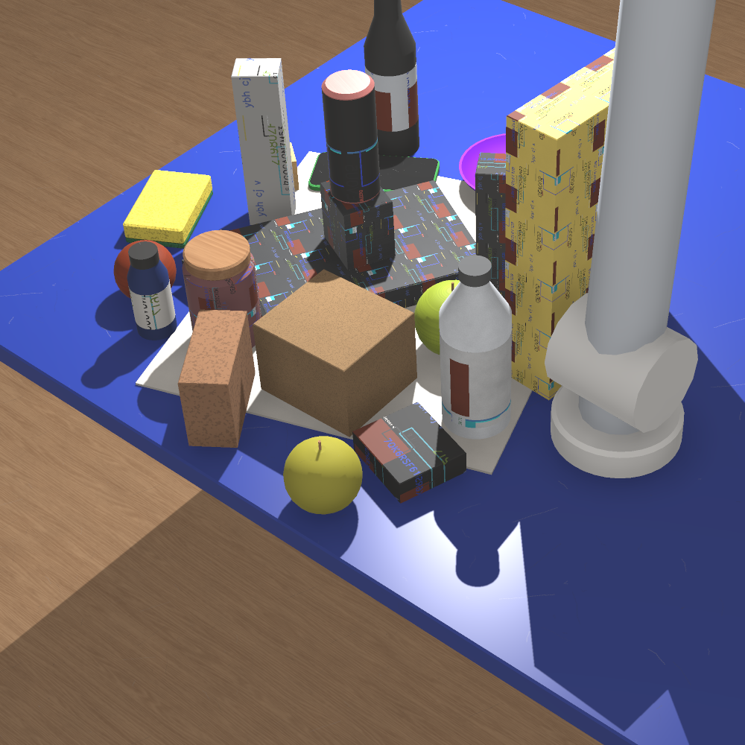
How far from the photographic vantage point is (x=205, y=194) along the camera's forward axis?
1836mm

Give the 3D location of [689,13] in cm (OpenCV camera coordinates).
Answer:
(24.2, -27.4, 121.5)

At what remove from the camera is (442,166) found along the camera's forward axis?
1883mm

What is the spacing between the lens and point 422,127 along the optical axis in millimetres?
1947

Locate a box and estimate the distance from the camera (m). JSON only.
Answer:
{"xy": [264, 138], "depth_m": 1.730}

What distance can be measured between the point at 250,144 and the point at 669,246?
559 mm

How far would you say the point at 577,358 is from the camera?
56.89 inches

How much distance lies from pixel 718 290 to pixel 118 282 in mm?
638

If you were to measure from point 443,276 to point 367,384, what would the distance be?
0.20 meters

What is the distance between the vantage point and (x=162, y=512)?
2.52 meters

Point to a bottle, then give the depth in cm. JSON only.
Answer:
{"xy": [150, 293], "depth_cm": 162.8}

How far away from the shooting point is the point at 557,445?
1.51 m

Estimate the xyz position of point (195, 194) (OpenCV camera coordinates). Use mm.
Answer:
(-203, -204, 1821)

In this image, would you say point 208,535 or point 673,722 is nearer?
point 673,722

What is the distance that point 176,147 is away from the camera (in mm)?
3293

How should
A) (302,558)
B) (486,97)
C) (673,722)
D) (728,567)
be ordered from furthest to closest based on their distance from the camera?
(302,558) → (486,97) → (728,567) → (673,722)

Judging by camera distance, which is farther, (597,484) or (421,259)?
(421,259)

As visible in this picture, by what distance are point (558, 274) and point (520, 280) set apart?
46 mm

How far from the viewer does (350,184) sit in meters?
1.64
